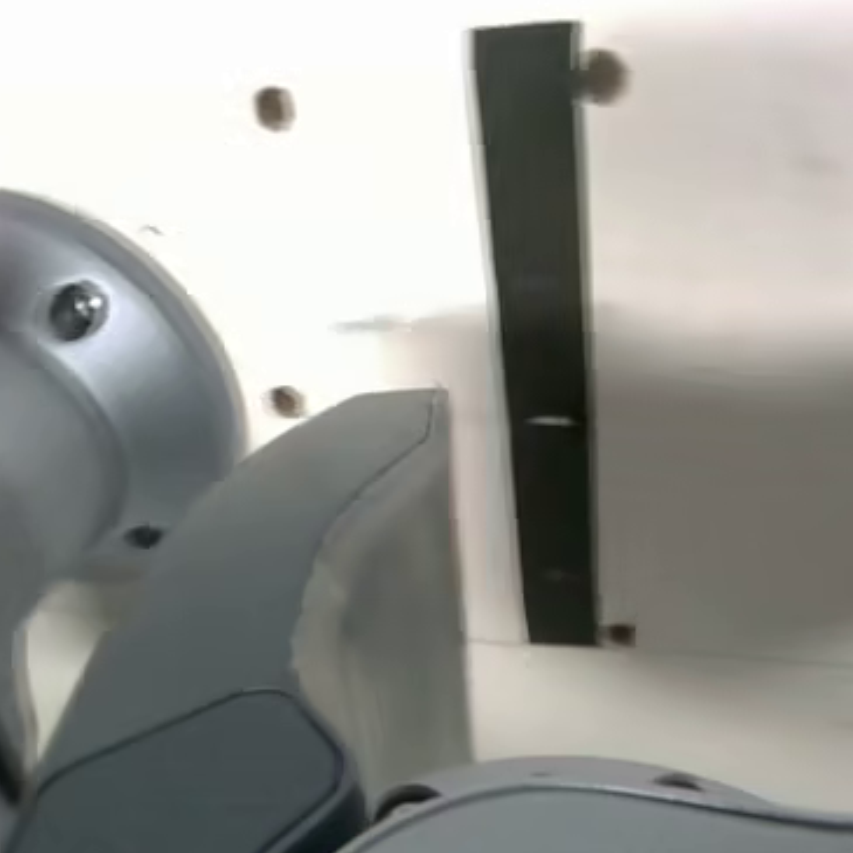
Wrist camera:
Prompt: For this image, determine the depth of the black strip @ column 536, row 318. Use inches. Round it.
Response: 8 inches

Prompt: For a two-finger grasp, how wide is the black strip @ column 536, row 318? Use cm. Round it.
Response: 2 centimetres

